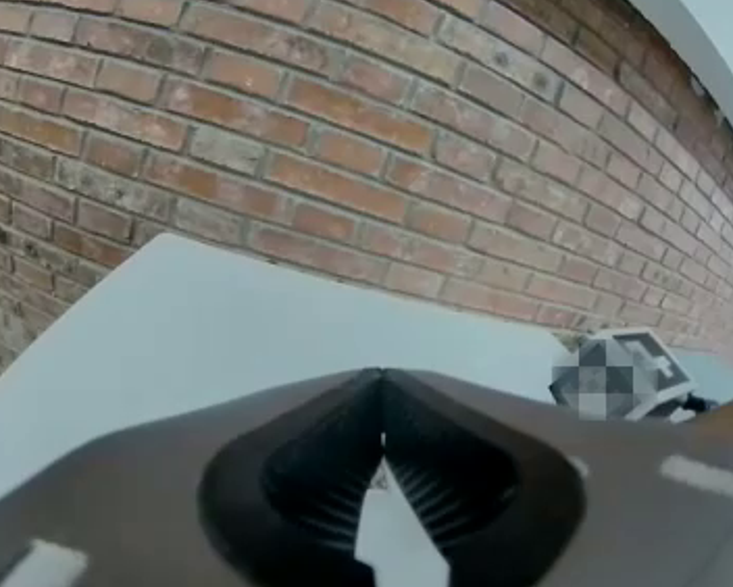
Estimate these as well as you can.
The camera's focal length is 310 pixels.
Of point (211, 92) and point (438, 292), the one with the larger depth is point (438, 292).
The actual distance between point (523, 163) and point (140, 373) is close to 59 centimetres.
The estimated depth of point (140, 373) from the camera is 26 centimetres.
Between point (448, 152) and point (319, 84), the greater distance from the camera belongs to point (448, 152).
